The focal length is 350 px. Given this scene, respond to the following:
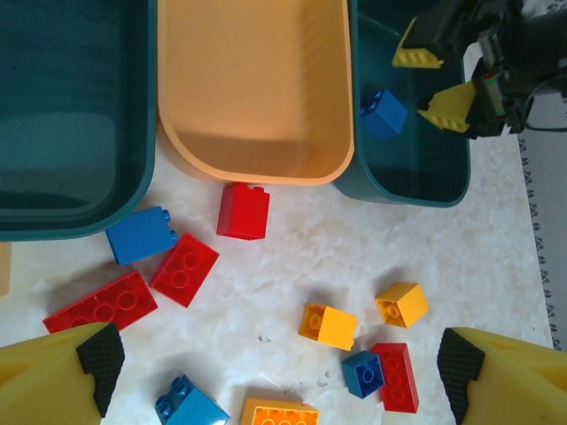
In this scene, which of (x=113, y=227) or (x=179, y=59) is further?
(x=179, y=59)

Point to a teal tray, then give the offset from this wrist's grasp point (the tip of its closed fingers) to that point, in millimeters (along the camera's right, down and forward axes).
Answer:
(70, 115), offset (-153, -108, 160)

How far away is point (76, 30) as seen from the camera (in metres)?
0.261

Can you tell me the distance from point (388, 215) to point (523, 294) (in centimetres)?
29.0

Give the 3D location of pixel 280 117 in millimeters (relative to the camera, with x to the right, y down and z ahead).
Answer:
(3, -96, 339)

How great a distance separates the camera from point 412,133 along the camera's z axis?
427 millimetres

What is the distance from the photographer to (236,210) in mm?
278

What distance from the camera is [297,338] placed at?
0.325 meters

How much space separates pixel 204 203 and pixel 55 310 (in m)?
0.133

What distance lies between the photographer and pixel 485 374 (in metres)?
0.075

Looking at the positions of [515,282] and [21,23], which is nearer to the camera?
[21,23]

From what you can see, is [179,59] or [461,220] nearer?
[179,59]

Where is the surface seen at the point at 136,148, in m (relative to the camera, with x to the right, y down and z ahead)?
(-0.096, -0.046, 0.236)

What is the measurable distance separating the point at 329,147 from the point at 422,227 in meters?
0.186

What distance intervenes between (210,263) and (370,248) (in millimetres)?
189

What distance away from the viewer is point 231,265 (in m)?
0.304

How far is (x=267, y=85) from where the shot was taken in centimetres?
33.7

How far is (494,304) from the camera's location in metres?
0.478
